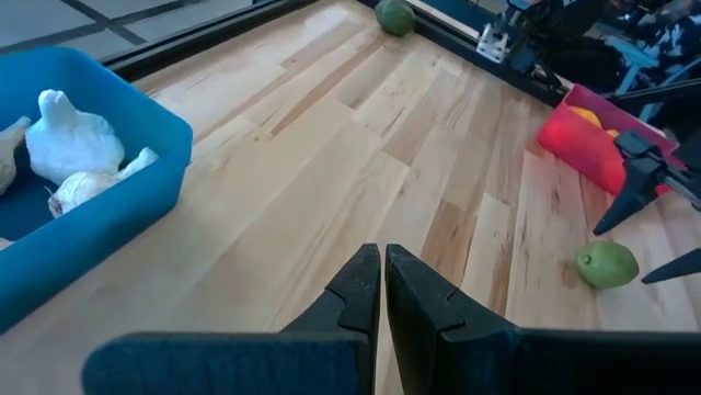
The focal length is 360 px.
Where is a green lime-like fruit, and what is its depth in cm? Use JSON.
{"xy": [607, 264], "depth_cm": 34.4}
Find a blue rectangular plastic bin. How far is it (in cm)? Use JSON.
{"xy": [59, 247], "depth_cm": 18.4}
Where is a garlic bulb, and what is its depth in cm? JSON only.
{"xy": [85, 184], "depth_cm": 20.8}
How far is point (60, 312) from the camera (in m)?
0.203
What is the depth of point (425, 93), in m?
0.517
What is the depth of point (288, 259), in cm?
27.3
